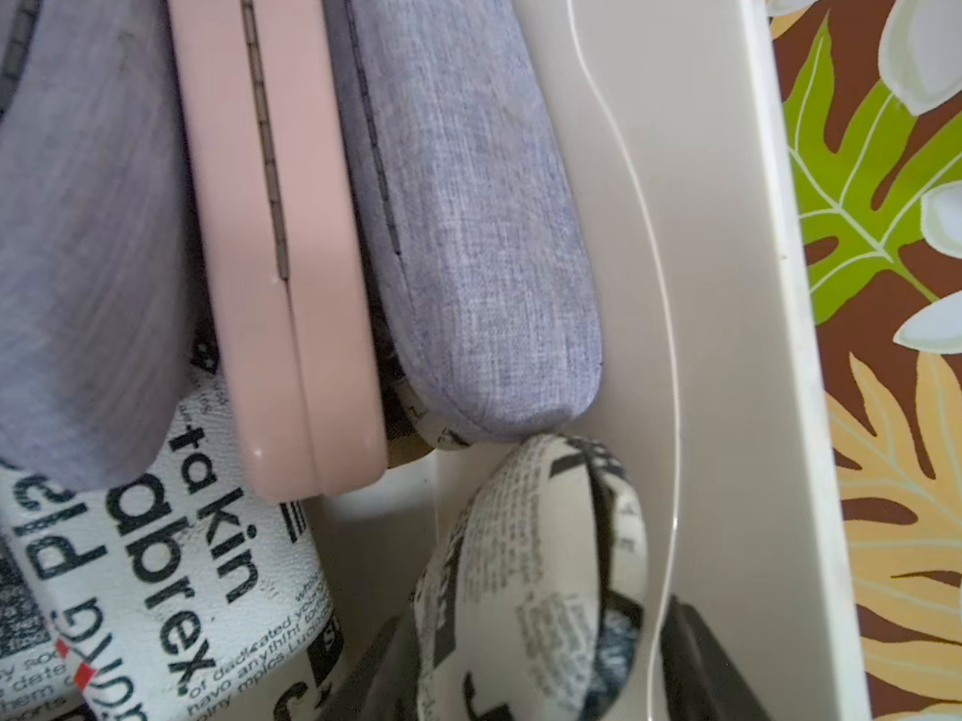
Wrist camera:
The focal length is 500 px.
Q1. quick one: wrist camera frame, up or down for the fingers to point at the newspaper-print case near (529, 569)
A1. up

